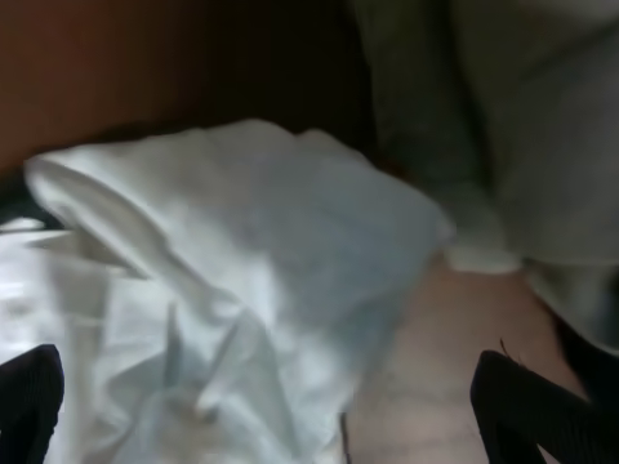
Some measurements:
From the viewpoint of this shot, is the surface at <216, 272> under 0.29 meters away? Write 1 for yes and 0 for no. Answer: 1
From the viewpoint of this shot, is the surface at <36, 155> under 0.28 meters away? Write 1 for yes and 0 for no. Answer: 1
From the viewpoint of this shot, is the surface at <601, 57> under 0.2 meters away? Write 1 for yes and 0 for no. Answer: 1
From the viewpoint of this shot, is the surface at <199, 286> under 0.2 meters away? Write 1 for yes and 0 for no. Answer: 1
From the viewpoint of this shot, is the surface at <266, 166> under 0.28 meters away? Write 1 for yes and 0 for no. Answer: 1
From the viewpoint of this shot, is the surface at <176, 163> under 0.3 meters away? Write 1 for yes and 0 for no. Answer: 1
